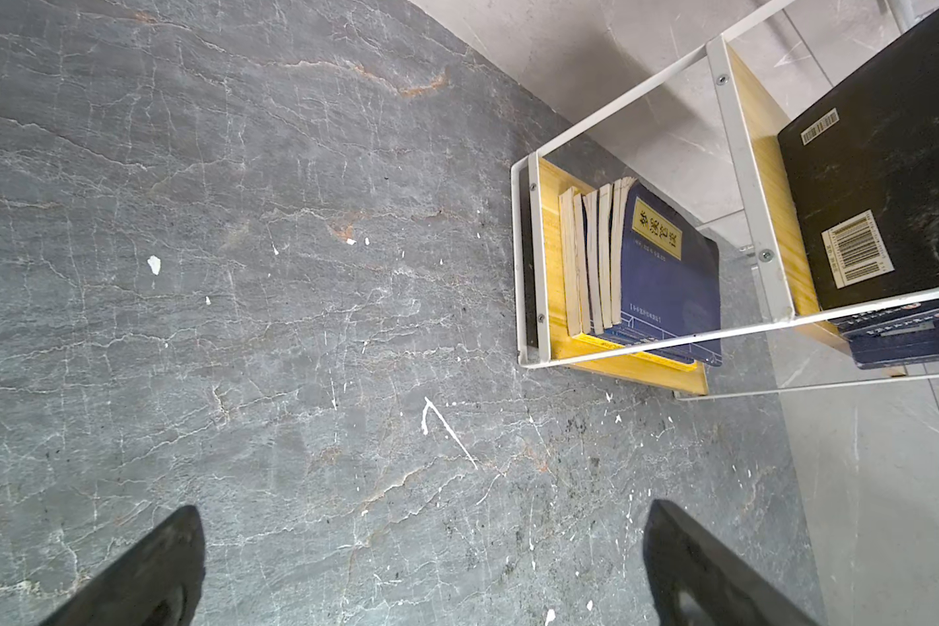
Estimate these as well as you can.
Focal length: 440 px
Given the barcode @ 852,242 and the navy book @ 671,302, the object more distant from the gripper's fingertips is the navy book.
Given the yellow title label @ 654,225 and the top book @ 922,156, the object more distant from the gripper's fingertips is the yellow title label.
